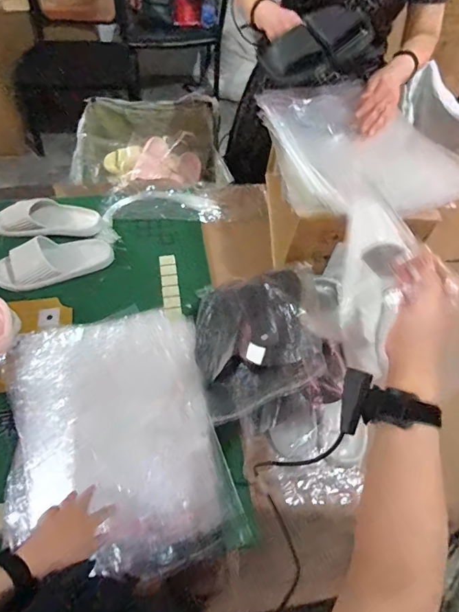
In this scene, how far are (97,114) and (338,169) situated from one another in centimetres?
80.1

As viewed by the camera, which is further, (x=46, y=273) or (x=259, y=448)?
(x=46, y=273)

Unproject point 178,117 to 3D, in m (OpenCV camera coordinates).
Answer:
(-0.160, -0.594, 1.279)

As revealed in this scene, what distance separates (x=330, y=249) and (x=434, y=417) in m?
0.510

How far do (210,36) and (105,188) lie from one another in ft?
4.606

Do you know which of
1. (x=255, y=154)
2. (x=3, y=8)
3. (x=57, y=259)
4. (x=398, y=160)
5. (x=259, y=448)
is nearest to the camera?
(x=259, y=448)

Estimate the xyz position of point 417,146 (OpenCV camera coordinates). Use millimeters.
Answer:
(374, -318, 824)

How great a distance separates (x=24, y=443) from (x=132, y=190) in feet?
2.138

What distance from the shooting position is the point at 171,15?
73.47 inches

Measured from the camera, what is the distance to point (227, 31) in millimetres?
2084

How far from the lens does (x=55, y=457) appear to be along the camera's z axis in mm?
695

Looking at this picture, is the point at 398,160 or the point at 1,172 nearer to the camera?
the point at 398,160

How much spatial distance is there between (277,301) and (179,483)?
35.2 cm

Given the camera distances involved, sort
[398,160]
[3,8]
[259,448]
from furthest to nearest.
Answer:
1. [3,8]
2. [398,160]
3. [259,448]

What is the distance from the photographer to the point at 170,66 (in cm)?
206.6

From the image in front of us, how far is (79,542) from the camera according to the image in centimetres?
60.4

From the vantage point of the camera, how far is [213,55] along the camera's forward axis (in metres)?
2.102

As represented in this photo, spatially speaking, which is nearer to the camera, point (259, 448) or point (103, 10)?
point (259, 448)

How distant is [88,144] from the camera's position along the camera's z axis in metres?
1.228

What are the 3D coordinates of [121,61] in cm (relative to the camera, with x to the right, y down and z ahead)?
(-52.0, -118.2, 194.5)

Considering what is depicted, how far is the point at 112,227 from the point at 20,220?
0.703ft

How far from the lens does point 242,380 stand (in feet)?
2.390

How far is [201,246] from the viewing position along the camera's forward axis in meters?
1.001
